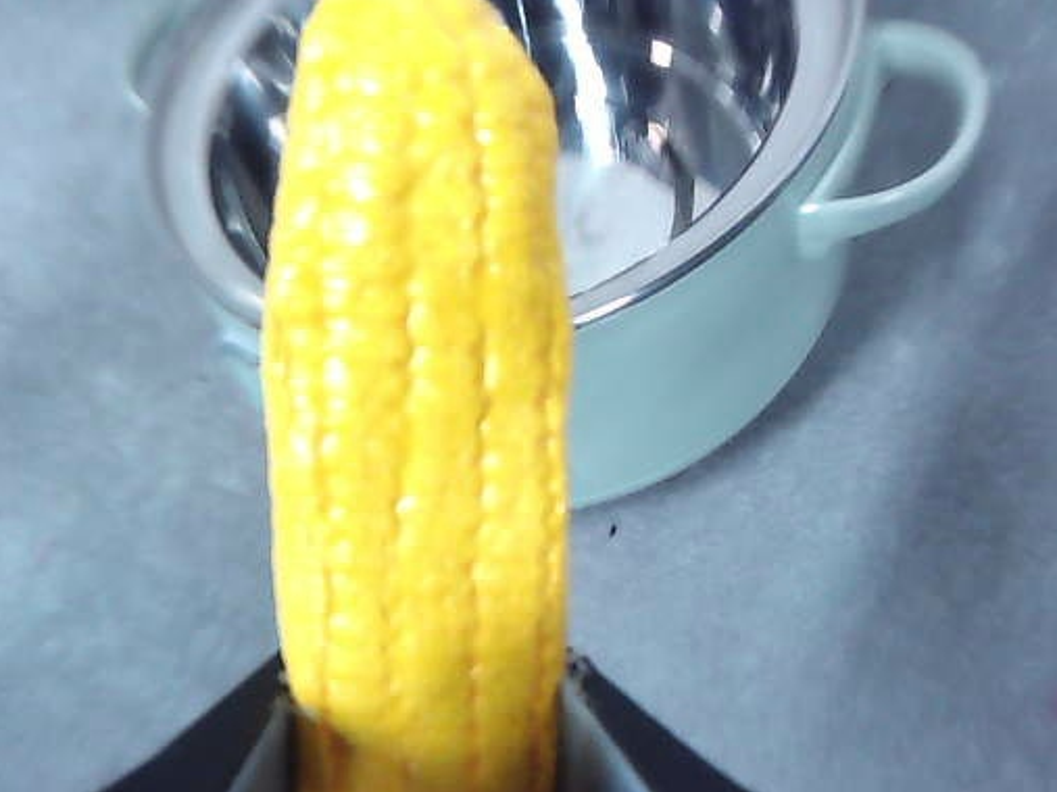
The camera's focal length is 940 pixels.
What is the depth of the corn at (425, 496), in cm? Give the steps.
Real size: about 3.3 cm
Endpoints: (274, 496), (566, 496)
Size in the image = 566 - 274 = 292 px
Depth = focal length * real size / size in the image = 940 * 3.3 / 292 = 10.6 cm
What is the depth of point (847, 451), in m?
0.36
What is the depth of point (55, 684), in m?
0.41
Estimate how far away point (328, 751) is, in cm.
11.0
